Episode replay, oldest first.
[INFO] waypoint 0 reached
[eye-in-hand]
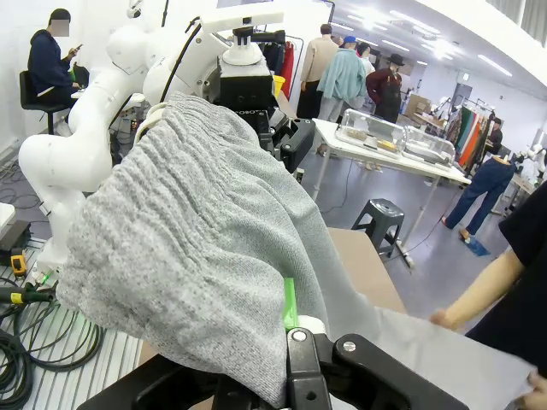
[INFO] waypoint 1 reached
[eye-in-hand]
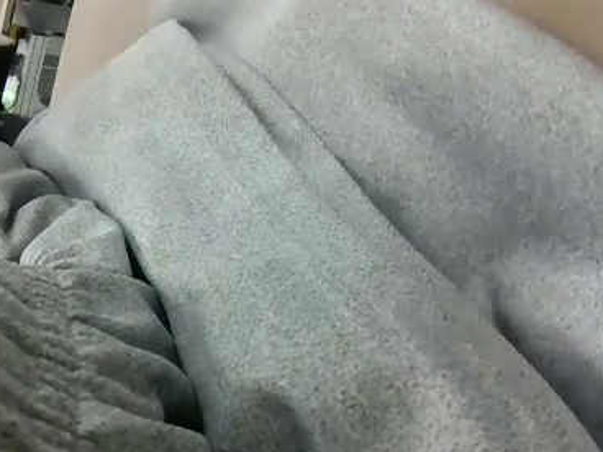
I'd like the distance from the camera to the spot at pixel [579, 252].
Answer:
0.13 m
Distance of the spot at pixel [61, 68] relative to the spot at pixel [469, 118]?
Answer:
0.59 m
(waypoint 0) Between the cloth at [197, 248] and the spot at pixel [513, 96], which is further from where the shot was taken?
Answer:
the spot at pixel [513, 96]
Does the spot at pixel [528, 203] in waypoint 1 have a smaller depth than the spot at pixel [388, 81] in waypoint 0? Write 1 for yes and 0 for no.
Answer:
1
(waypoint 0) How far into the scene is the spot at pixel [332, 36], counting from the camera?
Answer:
3.88 m
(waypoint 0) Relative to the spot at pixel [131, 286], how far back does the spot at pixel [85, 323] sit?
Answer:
0.52 m
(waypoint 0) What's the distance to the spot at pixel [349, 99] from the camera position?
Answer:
3.62 m
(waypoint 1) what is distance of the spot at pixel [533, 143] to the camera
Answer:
0.14 m
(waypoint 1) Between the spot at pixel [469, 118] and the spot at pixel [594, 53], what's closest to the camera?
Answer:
the spot at pixel [594, 53]
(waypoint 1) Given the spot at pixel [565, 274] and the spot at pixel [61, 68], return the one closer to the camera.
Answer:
the spot at pixel [565, 274]
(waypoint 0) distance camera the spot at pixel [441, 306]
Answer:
2.01 m
